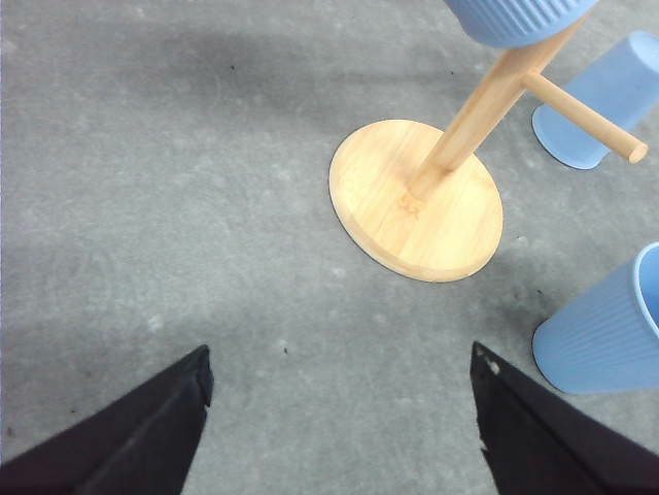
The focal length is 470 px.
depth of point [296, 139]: 38.2 centimeters
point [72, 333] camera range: 26.5 centimeters
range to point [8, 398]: 24.2 centimeters
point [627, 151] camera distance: 21.7 centimeters
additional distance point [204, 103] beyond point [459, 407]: 5.3 centimeters
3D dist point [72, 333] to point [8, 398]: 4.3 centimeters
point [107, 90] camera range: 34.8 centimeters
